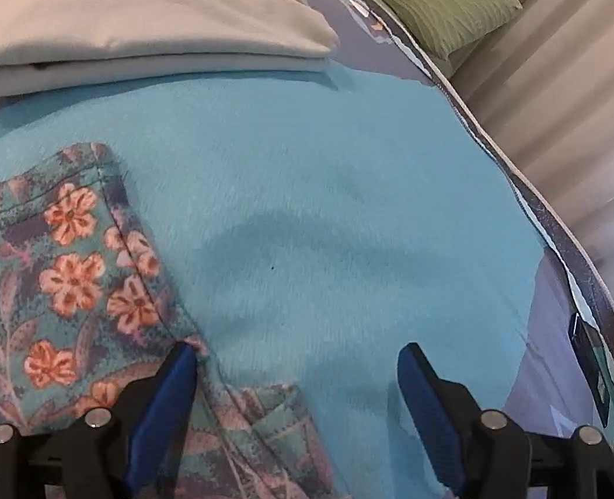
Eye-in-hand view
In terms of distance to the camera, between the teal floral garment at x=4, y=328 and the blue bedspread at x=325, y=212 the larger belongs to the blue bedspread.
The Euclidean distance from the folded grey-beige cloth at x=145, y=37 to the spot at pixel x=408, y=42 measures 52.3 cm.
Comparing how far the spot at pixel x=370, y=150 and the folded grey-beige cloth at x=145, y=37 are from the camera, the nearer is the folded grey-beige cloth at x=145, y=37.
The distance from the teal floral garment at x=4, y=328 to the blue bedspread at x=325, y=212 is 13.3 cm.
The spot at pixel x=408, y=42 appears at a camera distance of 52.1 cm.
